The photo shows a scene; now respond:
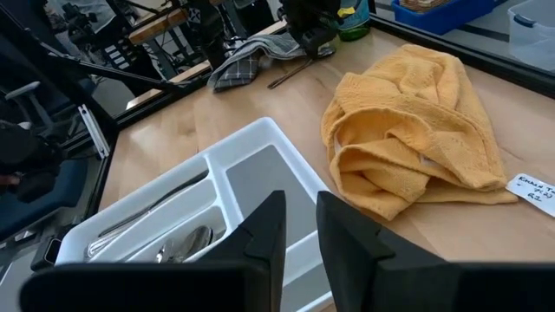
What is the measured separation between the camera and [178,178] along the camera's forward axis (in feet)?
1.555

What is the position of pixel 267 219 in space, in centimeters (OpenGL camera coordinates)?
(-0.2, -1.7, -7.8)

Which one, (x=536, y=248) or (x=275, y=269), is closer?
(x=275, y=269)

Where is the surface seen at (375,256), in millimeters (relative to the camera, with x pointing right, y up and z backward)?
(22, -22, -62)

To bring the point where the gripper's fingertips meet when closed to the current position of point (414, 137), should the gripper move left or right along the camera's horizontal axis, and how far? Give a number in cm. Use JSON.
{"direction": "right", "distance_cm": 14.7}

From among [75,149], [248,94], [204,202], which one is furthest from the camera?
[75,149]

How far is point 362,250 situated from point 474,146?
1.109 feet

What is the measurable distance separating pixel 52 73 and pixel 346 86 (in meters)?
0.656

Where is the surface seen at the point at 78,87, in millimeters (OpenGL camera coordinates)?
(-477, 169, -684)

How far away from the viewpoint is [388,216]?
0.298 m

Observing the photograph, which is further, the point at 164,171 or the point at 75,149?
the point at 75,149

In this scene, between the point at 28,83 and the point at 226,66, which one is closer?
the point at 226,66

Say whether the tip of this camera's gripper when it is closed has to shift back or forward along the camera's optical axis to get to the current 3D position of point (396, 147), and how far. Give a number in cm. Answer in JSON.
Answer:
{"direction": "forward", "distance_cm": 21.3}

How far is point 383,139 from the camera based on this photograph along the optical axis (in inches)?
13.18

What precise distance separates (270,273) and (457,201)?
12.69 inches

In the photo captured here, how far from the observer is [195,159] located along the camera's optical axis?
0.471 meters

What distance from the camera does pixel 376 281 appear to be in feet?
0.204

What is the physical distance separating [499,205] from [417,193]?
8.6 cm

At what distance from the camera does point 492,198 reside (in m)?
0.295

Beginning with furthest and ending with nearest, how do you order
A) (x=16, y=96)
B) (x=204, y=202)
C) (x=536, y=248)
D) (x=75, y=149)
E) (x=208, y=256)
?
(x=16, y=96), (x=75, y=149), (x=204, y=202), (x=536, y=248), (x=208, y=256)

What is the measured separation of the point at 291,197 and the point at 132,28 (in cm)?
198.3

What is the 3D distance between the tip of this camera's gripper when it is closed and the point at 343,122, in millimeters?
259

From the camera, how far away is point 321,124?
46.8cm

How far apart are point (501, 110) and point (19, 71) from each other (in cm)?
276.9

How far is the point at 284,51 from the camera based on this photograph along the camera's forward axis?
696 millimetres

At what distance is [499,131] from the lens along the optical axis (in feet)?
1.168

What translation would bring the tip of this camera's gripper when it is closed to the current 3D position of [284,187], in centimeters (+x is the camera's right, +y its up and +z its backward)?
(0.3, -2.7, -30.6)
